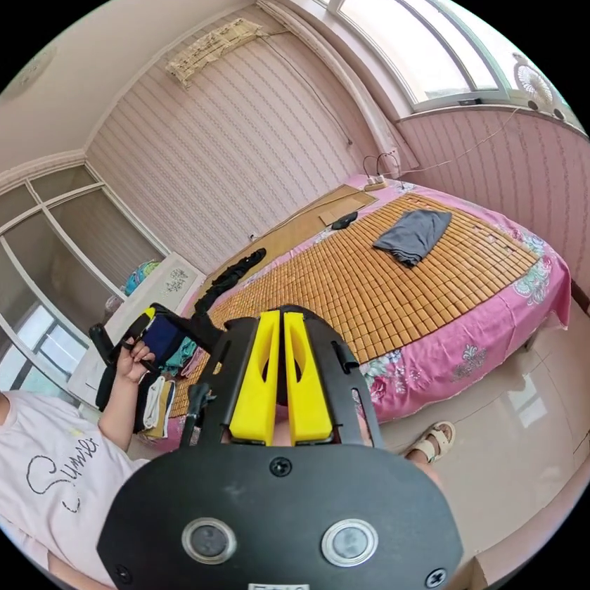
[request] Which of these is closer to the viewer: pixel (363, 321) or pixel (210, 296)?
[reply] pixel (363, 321)
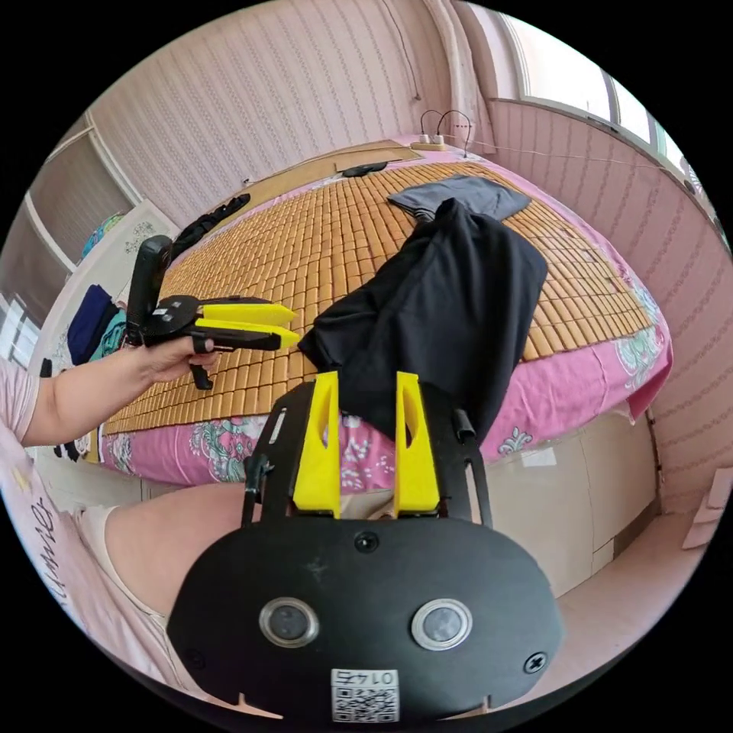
[request] Which of these is closer to the viewer: pixel (391, 324) or pixel (419, 482)?
[reply] pixel (419, 482)
